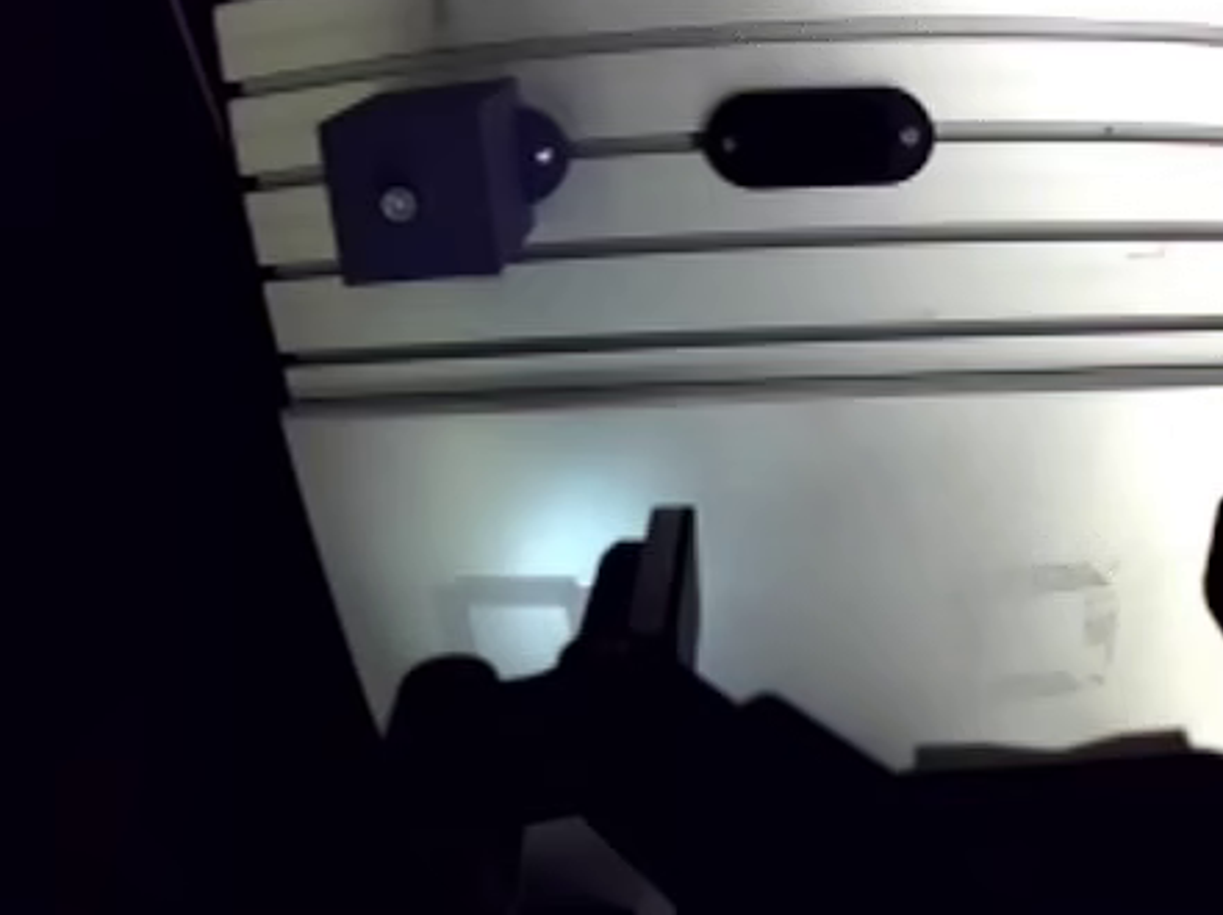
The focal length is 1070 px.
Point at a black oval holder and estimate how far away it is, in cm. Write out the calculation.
Position in the image: (822, 134)
Endpoints: (691, 137), (935, 137)
Apparent size = 935 − 691 = 244 px
Physical size ≈ 11.1 cm
Depth = focal length × physical size ÷ apparent size = 1070 × 11.1 ÷ 244 = 48.7 cm
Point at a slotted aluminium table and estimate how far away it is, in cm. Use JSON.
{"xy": [1213, 176], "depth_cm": 48.7}
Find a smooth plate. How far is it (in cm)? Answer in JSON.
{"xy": [988, 483], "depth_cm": 55.2}
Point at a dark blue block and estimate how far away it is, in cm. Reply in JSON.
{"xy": [425, 176], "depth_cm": 42.5}
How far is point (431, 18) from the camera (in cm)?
46.0
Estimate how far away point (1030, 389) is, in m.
0.530
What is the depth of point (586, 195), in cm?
49.9
